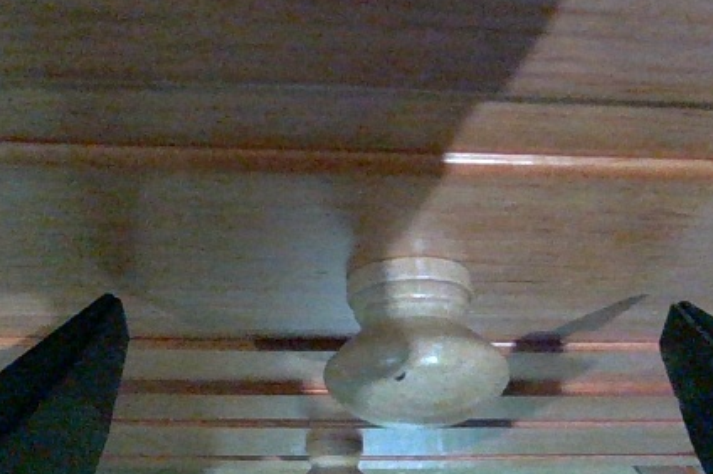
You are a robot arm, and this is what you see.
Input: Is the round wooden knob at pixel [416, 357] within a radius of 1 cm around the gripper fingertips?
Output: No
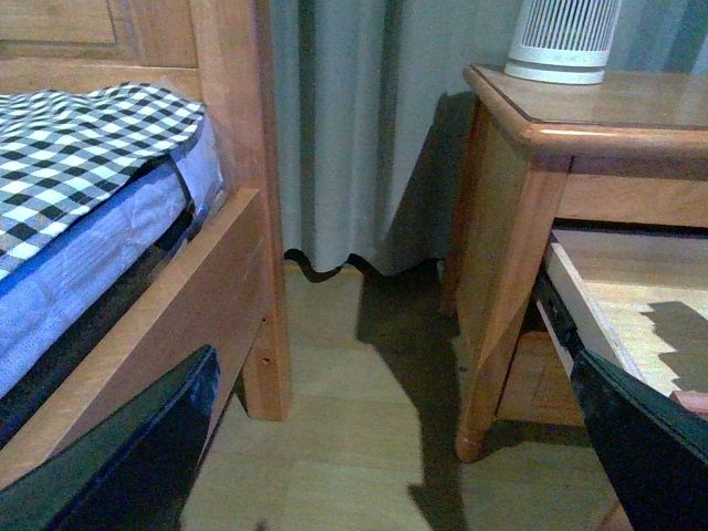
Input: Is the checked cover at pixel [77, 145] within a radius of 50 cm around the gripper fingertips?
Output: Yes
